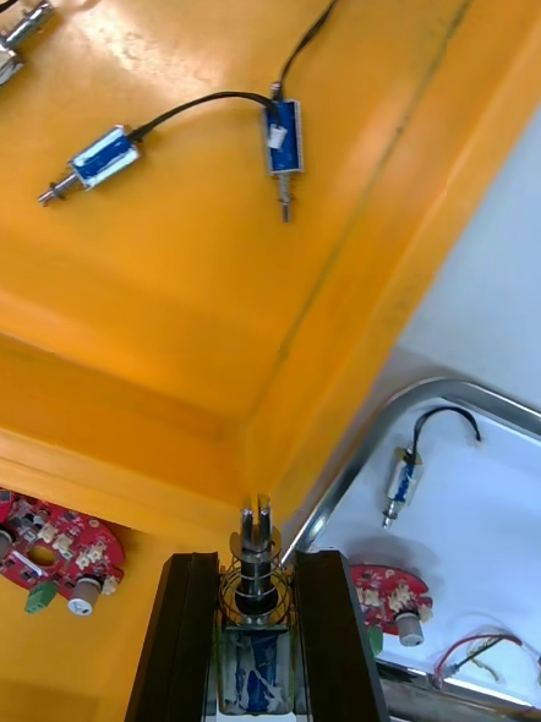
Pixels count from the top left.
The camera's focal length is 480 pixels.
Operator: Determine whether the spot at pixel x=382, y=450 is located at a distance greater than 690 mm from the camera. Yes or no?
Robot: No
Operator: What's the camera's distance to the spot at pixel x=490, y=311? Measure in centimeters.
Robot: 26.2 cm
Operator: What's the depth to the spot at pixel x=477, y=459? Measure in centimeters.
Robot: 30.0 cm
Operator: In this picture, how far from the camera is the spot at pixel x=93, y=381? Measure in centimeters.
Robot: 25.0 cm
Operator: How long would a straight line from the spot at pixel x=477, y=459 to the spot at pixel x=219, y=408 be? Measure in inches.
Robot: 6.4 in
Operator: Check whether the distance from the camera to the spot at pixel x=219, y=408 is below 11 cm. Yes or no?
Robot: No
